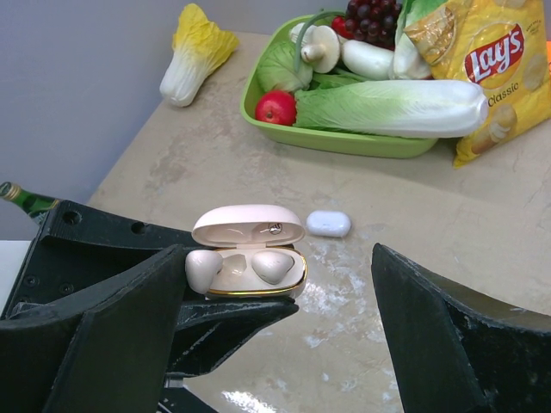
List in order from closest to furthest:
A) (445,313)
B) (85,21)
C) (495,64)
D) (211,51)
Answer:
(445,313) → (495,64) → (85,21) → (211,51)

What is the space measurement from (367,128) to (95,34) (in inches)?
21.99

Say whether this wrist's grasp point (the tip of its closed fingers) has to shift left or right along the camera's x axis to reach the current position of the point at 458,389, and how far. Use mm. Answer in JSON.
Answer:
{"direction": "right", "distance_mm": 42}

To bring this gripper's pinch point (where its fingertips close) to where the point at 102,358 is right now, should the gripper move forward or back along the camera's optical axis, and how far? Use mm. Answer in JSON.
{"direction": "back", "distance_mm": 71}

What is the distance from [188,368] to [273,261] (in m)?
0.08

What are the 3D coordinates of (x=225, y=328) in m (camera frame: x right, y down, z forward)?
(-0.029, 0.059, 0.171)

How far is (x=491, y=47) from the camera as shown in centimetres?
43.5

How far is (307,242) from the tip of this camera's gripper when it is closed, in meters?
0.38

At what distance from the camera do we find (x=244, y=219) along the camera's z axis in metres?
0.15

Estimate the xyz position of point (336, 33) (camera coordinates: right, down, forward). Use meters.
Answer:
(0.097, -0.320, 0.603)

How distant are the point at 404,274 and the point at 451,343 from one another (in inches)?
1.29

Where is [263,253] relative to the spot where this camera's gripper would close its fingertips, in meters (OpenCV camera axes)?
(-0.007, 0.001, 0.006)

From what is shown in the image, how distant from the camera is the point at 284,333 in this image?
0.48 metres

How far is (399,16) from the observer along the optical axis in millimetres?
522

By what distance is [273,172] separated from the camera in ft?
1.99

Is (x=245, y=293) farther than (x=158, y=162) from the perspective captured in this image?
No

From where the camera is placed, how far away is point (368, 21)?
1.790 ft

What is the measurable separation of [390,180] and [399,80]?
15.4 cm

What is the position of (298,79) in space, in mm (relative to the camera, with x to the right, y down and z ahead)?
(28, -231, 591)

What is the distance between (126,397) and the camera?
9.1cm

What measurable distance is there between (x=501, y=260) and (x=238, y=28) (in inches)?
29.19

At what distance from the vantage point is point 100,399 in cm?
7.9

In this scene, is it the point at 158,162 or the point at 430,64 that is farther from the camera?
the point at 158,162

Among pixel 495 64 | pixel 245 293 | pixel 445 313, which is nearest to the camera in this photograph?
pixel 445 313

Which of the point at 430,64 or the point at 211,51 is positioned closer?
the point at 430,64

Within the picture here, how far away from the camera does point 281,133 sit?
56.6 cm

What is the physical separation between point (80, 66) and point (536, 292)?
831 millimetres
